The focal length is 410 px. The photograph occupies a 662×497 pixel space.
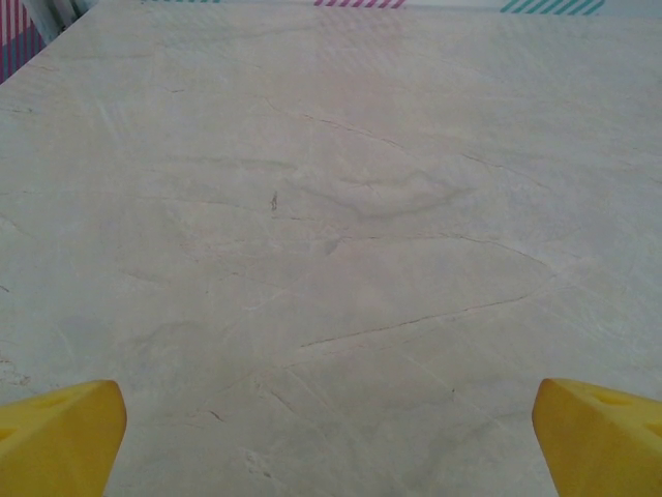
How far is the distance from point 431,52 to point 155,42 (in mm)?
225

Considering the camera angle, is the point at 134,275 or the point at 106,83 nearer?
the point at 134,275

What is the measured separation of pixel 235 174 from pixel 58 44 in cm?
23.9

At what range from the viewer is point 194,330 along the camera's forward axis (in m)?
0.167

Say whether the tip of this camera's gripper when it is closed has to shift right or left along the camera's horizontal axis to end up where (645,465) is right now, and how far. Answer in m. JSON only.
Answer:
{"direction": "right", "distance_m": 0.049}

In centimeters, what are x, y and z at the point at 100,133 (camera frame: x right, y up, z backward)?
(-14.1, 7.4, -25.4)

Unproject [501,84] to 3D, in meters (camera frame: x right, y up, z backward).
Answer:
(0.125, 0.117, -0.285)

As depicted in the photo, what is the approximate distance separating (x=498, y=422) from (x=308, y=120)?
199 millimetres

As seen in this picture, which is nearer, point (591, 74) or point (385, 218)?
point (385, 218)

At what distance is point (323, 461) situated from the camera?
136mm

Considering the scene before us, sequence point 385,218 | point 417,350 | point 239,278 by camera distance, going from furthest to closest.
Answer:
point 385,218 → point 239,278 → point 417,350

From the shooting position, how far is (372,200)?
0.700 feet

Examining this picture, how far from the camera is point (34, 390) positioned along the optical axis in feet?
0.498

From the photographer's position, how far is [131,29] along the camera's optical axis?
350 mm

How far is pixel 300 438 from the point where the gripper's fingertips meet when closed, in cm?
5.7

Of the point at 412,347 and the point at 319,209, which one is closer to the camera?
the point at 412,347

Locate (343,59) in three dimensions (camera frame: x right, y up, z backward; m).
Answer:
(0.014, 0.146, -0.310)

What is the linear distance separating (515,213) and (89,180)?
231 mm

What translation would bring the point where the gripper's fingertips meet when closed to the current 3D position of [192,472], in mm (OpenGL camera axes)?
(-45, -39, -41)

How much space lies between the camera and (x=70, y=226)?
0.671 ft

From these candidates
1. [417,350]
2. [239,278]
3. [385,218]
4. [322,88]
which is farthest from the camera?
[322,88]

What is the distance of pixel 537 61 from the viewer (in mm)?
305

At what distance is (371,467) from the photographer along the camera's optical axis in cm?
13.5

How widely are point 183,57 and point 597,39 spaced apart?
13.09 inches

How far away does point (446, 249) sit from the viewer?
192 millimetres

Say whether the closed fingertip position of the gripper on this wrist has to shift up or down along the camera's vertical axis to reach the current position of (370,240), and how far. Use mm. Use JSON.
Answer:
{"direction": "up", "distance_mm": 40}

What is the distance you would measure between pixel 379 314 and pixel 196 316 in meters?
0.077
